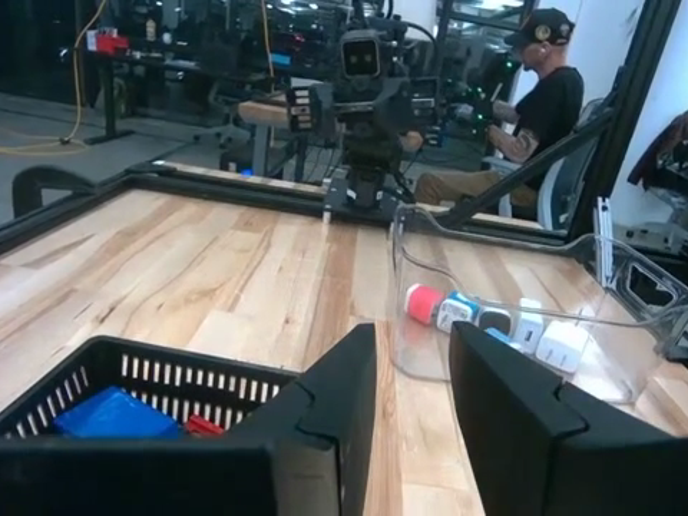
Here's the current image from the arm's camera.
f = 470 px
The distance between the lens and pixel (218,478) is 3.5 centimeters.
Looking through the camera, pixel (634,112) is about 67.0 centimeters away.
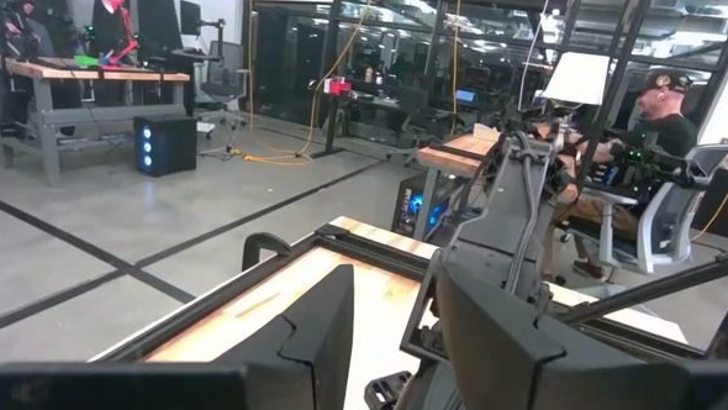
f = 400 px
The distance between the lens and pixel (49,340) is 167.4 centimeters.
Looking through the camera, pixel (433,216) is about 271.3 centimeters away.
